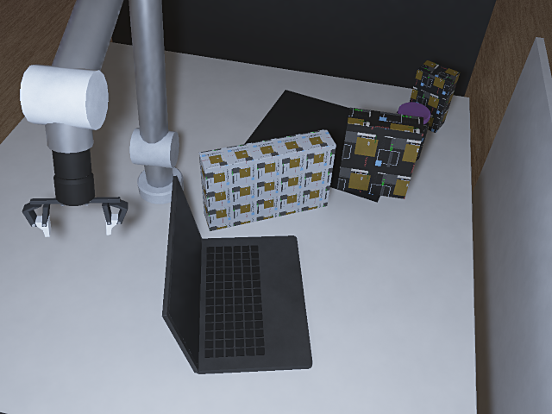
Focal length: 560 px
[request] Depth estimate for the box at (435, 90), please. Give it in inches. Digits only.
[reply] 57.2
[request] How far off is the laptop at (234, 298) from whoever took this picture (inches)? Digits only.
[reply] 44.3
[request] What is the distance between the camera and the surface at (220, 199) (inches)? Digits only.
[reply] 47.2
